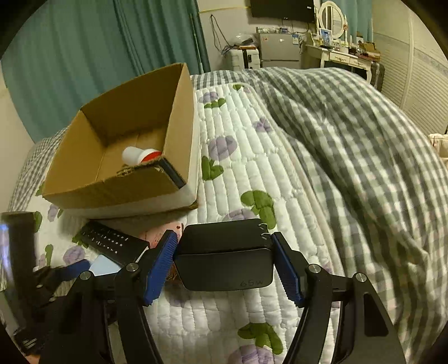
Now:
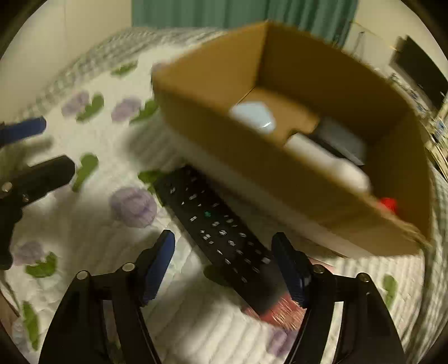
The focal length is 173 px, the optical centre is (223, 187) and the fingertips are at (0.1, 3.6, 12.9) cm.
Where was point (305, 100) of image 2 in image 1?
[135, 129]
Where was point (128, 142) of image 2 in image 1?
[61, 227]
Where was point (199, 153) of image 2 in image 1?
[86, 211]
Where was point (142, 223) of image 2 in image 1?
[80, 261]
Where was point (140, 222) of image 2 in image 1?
[79, 260]
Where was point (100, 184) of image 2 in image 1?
[57, 255]
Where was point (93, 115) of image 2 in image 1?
[40, 224]
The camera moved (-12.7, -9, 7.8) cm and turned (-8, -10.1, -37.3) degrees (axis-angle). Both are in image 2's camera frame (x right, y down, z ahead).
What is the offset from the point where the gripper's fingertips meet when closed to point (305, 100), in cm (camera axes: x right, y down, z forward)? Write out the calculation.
Match in image 1: (135, 129)
Lens distortion: too large to triangulate
Depth by eye ~ 21.2 cm
Right of the camera ~ 12.1 cm
Down from the camera ~ -13.0 cm
From the fingertips = (right, down, depth) - fingertips = (12.1, -13.0, 21.2) - (0.1, 3.6, 12.9) = (12.0, -16.6, 8.3) cm
Would the fingertips close on that exact spot? no
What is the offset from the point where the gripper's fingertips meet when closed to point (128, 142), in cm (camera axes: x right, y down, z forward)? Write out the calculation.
Match in image 1: (61, 227)
Lens distortion: too large to triangulate
Depth by eye ~ 17.2 cm
Right of the camera ~ -11.0 cm
Down from the camera ~ -5.2 cm
From the fingertips = (right, down, depth) - fingertips = (-11.0, -5.2, 17.2) - (0.1, 3.6, 12.9) = (-11.1, -8.8, 4.3) cm
Would the fingertips close on that exact spot? no
